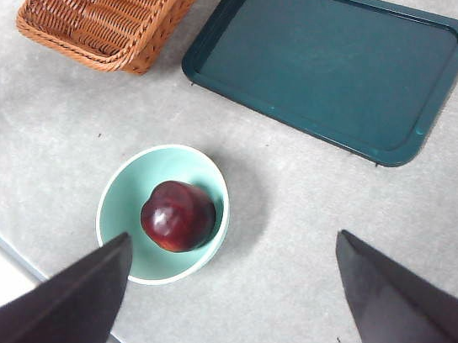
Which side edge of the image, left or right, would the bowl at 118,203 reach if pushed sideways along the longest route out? right
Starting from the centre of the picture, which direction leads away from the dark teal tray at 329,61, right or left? left
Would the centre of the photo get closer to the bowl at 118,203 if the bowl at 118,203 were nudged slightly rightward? yes
